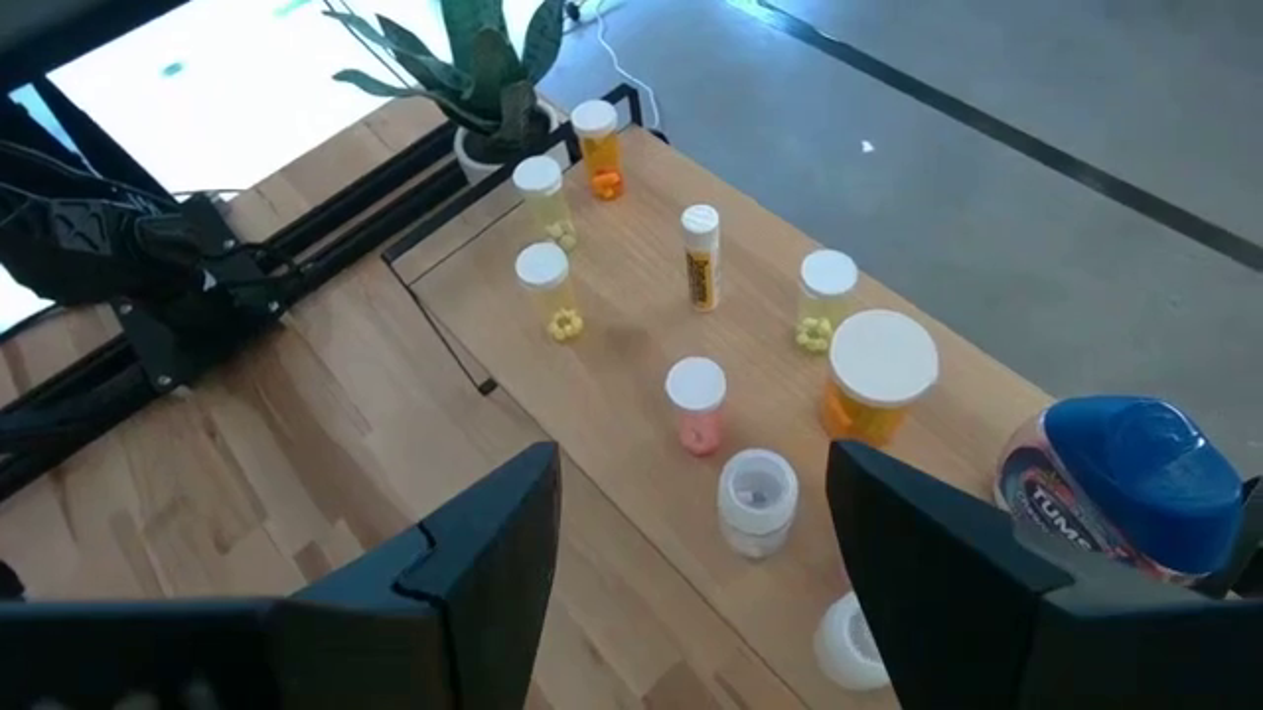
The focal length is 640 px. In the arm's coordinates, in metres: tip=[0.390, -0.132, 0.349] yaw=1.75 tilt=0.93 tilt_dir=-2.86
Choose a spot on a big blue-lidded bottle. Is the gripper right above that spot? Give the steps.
Big blue-lidded bottle: at (1106, 484)
Where the gripper would land: (737, 683)
Offset right in the picture ~ 0.134 m
Offset up in the picture ~ 0.039 m
Picture right, in the arm's axes = (cos(yaw), sin(yaw)) = (cos(1.75), sin(1.75)) = (-0.178, 0.984)
Picture up, in the arm's axes = (-sin(yaw), cos(yaw)) = (-0.984, -0.178)
Move = offset right * picture right + offset up * picture up = 0.134 * (-0.178, 0.984) + 0.039 * (-0.984, -0.178) = (-0.062, 0.125) m
Goal = tip + move = (0.390, -0.132) + (-0.062, 0.125) = (0.328, -0.007) m
Length of the move = sqrt((-0.062)**2 + 0.125**2) = 0.140 m
Lined up (within 0.02 m)? 0.140 >= 0.02, so no
